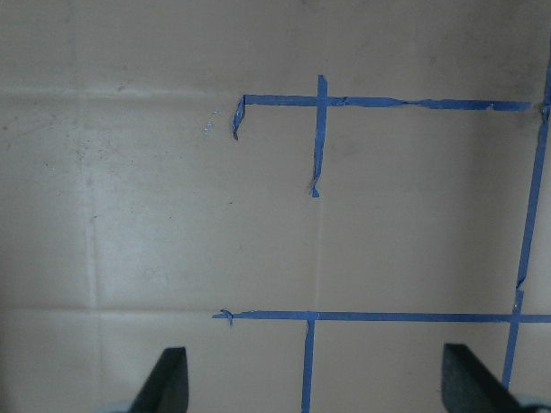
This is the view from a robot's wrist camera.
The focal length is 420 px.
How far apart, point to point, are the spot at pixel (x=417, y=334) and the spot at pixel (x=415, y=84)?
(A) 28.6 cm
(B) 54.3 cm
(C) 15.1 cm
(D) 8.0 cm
A
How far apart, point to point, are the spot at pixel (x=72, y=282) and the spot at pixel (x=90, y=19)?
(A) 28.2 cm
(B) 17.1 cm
A
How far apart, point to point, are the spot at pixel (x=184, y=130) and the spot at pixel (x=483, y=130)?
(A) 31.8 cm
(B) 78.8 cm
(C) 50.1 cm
A
